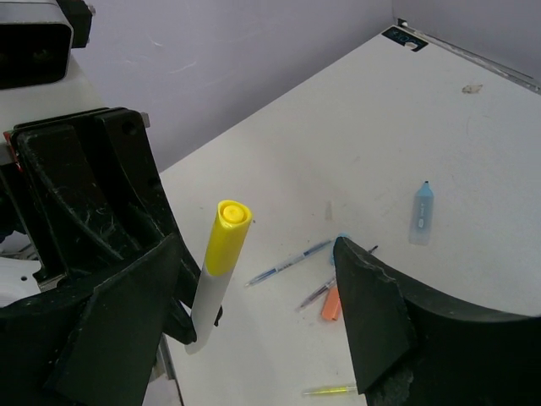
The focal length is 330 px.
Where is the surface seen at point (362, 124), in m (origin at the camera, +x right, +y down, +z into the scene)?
(0.167, -0.152, 0.604)

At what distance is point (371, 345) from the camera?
0.327 feet

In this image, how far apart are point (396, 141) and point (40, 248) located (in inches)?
20.73

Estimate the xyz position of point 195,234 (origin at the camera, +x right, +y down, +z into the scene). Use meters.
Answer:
(-0.135, 0.048, 0.594)

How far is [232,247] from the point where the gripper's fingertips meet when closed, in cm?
3.6

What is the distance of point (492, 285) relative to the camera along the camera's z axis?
0.399 meters

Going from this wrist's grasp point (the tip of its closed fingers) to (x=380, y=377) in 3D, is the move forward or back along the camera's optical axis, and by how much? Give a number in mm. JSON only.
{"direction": "back", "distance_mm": 58}

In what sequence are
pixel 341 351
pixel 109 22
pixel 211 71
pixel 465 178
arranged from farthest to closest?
1. pixel 211 71
2. pixel 109 22
3. pixel 465 178
4. pixel 341 351

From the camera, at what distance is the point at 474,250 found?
0.427 m

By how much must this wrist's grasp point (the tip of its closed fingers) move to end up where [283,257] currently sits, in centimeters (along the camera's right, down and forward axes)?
(2.6, 6.0, 36.3)

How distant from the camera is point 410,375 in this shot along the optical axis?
0.240 ft

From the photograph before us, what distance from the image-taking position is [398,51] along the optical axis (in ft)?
2.227

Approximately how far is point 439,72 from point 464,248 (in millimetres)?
360

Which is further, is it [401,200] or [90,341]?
[401,200]

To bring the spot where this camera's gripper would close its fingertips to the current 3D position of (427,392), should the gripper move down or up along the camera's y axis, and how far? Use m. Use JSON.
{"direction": "down", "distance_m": 0.023}

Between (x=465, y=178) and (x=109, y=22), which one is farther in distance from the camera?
(x=109, y=22)

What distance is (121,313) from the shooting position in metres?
0.093

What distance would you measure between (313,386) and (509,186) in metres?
0.379

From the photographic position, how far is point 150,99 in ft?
2.145

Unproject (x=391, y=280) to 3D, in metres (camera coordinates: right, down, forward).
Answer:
(0.034, 0.021, 0.094)

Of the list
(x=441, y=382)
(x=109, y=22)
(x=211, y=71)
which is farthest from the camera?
(x=211, y=71)

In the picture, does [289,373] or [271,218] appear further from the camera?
[271,218]

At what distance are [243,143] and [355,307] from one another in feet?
1.947

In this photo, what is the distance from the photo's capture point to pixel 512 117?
512 mm

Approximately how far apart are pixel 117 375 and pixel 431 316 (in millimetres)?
82

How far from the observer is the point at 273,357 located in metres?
0.439

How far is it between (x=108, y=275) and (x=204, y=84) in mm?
651
